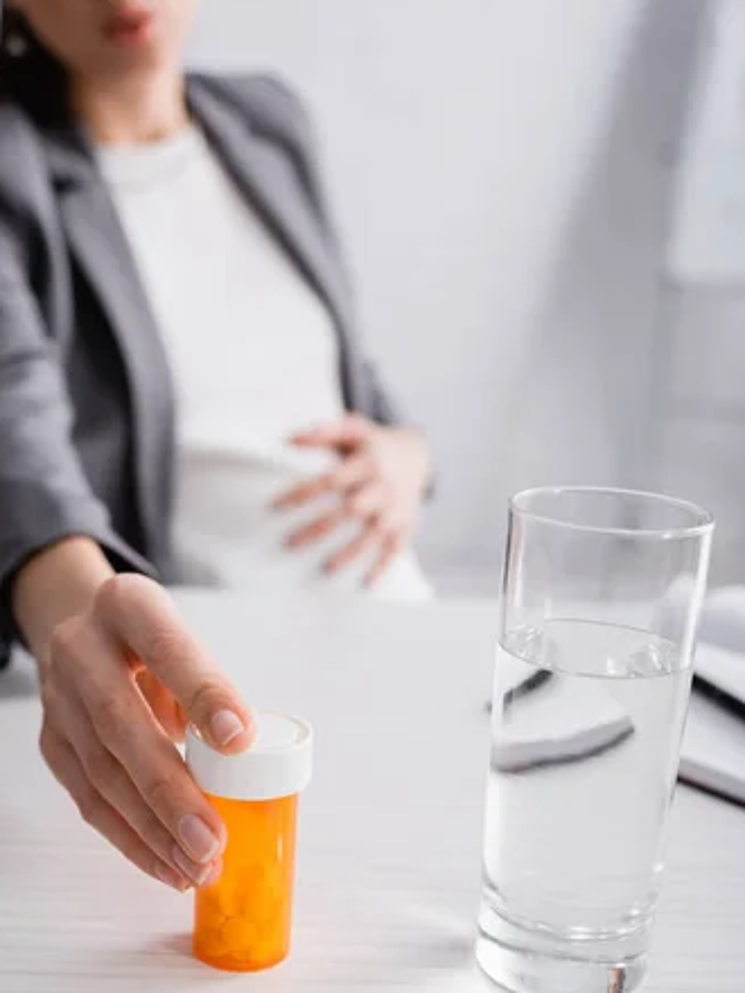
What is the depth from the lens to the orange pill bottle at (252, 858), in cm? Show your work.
Opposite edges: (256, 717), (256, 972)
True span parallel to the image plane ≈ 10.0 cm
Apparent span = 972 − 717 = 255 px
Focal length ≈ 1290 px
Distance = focal length × true span / apparent span = 1290 × 10.0 / 255 = 50.6 cm
